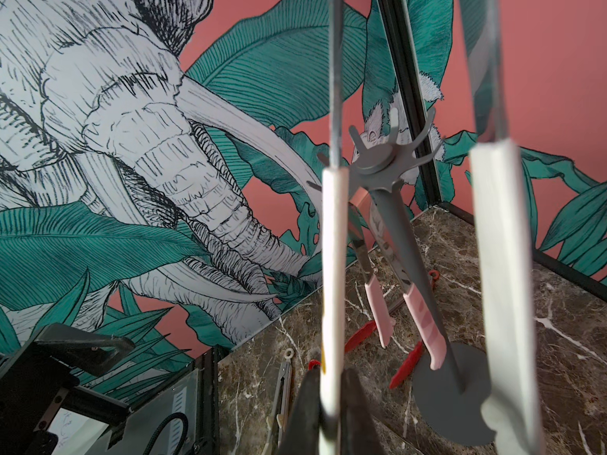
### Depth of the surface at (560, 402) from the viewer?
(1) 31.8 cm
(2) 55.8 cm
(1) 31.8 cm

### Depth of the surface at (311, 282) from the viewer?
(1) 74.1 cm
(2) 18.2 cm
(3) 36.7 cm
(1) 74.1 cm

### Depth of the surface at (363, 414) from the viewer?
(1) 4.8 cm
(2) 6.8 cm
(2) 6.8 cm

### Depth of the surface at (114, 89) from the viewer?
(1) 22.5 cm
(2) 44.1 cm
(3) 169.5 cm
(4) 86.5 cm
(2) 44.1 cm

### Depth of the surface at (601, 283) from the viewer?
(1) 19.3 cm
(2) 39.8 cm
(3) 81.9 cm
(2) 39.8 cm

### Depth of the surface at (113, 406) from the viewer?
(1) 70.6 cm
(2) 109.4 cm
(1) 70.6 cm

